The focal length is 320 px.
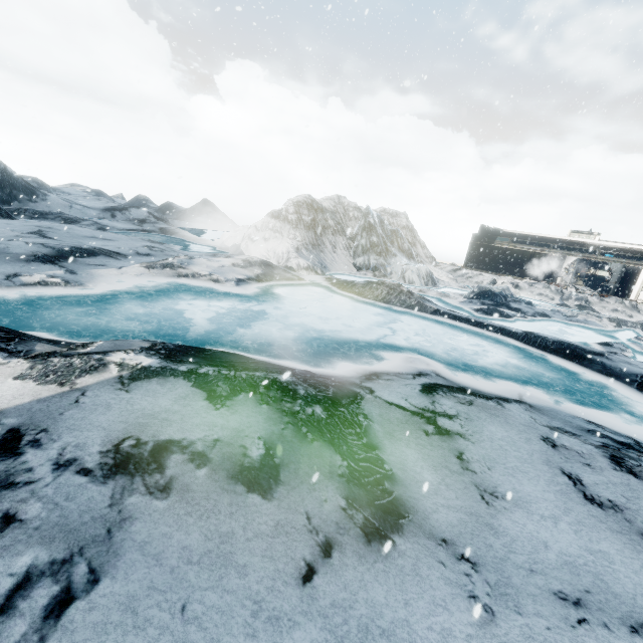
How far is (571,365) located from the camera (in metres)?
10.8

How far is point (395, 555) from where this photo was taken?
3.05m

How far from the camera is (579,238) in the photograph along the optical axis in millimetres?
31156

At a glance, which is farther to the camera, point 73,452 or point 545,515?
point 545,515

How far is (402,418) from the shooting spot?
566 cm

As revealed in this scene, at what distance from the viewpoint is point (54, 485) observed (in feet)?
9.32

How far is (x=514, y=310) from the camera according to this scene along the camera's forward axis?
18.8m

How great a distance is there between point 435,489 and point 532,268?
33.9 meters

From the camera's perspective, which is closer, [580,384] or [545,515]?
[545,515]

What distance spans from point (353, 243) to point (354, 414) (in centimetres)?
2389

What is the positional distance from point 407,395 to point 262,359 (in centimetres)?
332

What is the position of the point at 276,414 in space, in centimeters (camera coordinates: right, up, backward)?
(-59, -123, -424)

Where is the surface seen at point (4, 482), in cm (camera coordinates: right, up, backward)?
(-278, -141, -282)

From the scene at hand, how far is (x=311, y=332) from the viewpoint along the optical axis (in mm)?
10672

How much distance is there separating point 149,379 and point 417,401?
4.61 metres

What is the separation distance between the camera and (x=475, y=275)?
29.5 metres

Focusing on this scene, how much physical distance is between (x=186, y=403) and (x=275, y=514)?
1839 millimetres

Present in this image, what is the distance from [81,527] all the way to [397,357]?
765 cm

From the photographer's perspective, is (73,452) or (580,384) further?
(580,384)

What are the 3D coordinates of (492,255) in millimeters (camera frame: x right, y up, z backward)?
(17783, 6831, -33375)

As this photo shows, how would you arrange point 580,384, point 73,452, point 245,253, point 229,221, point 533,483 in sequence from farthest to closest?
point 229,221 → point 245,253 → point 580,384 → point 533,483 → point 73,452

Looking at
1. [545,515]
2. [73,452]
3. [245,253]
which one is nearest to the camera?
[73,452]

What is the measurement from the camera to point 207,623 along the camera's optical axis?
225 cm
